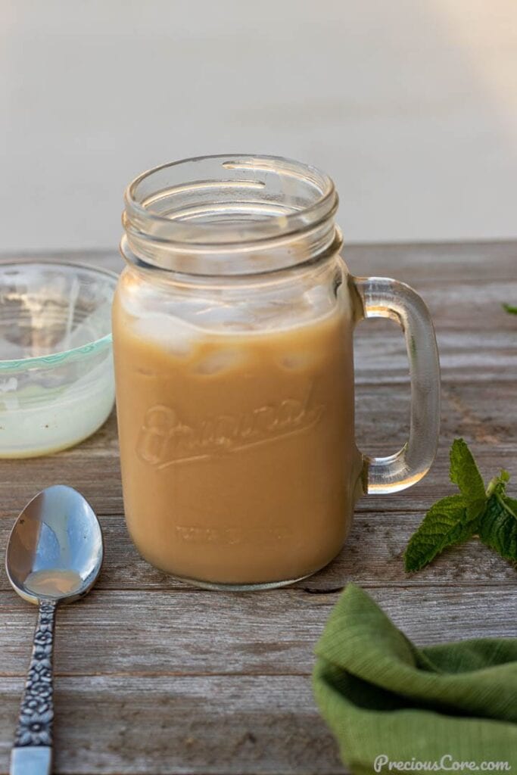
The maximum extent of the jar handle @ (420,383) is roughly 7 centimetres.
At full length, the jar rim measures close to 7 centimetres.
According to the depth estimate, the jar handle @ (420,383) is 52 centimetres from the camera.
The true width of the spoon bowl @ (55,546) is 3 centimetres.
